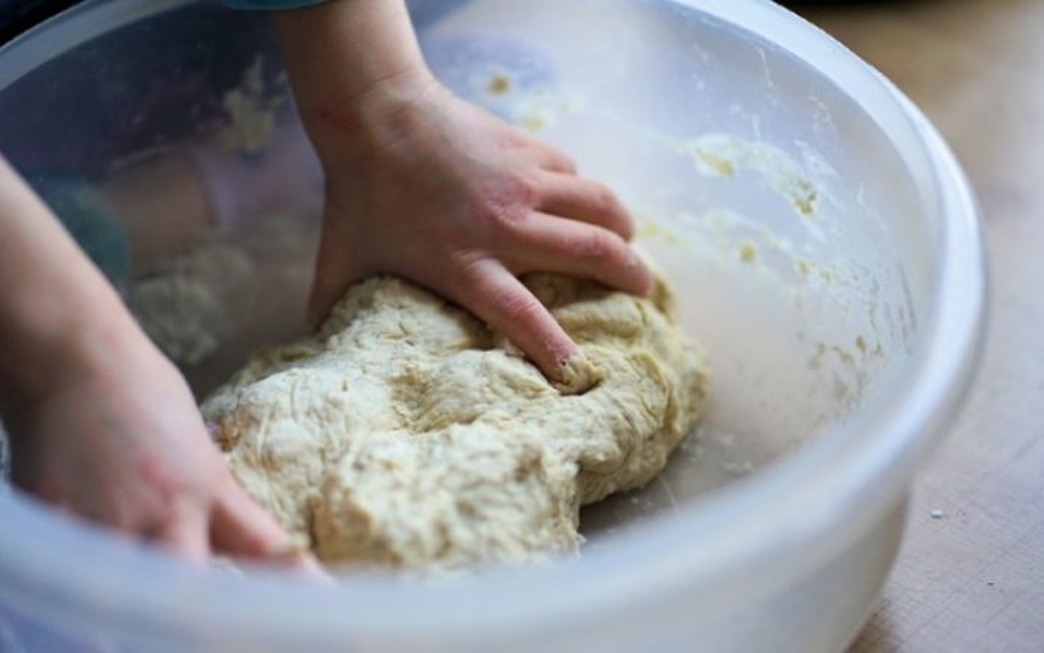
The kneaded dough seen at column 458, row 427 has a depth from the camera of 0.649 m.
